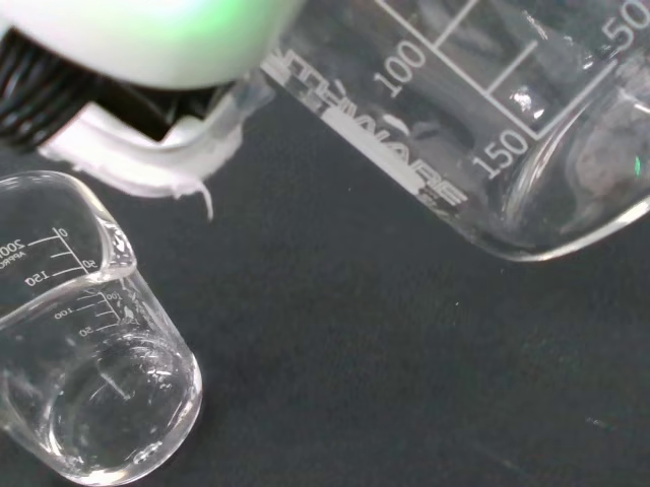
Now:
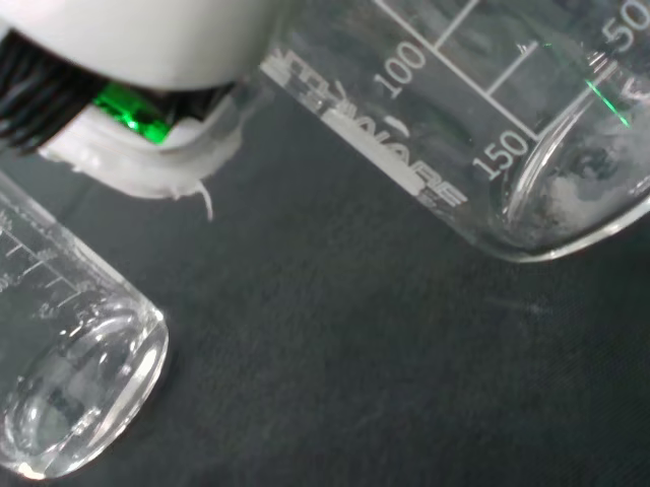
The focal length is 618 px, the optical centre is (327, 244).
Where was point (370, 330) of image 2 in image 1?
[388, 437]
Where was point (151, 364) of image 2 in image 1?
[193, 406]
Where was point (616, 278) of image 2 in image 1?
[562, 459]
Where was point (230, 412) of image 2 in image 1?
[270, 471]
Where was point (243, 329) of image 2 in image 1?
[276, 397]
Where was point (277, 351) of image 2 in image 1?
[309, 429]
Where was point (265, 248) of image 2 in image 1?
[292, 323]
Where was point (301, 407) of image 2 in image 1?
[332, 485]
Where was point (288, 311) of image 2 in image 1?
[317, 396]
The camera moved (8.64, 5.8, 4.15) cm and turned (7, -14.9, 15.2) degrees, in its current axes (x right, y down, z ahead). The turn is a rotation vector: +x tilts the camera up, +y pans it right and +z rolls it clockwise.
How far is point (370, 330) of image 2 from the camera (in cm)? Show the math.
Same point in image 1: (388, 437)
Lens distortion: small
Without the rotation = (388, 437) rotated by (-7, 14.9, -15.2) degrees = (631, 493)
Disparity in x = 631 − 370 = 261 px
Pixels from centre = 631 − 327 = 304 px
Depth = (focal length × move right − pixels from centre × move ahead) / disparity = (618 × 8.64 − 304 × 4.15) / 261 = (5339.52 − 1261.6) / 261 = 4077.92 / 261 = 15.6 cm
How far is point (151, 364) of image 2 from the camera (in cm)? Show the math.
Same point in image 1: (193, 406)
Lens distortion: small
Without the rotation = (193, 406) rotated by (-7, 14.9, -15.2) degrees = (410, 496)
Disparity in x = 410 − 151 = 259 px
Pixels from centre = 410 − 327 = 83 px
Depth = (focal length × move right − pixels from centre × move ahead) / disparity = (618 × 8.64 − 83 × 4.15) / 259 = (5339.52 − 344.45) / 259 = 4995.07 / 259 = 19.3 cm
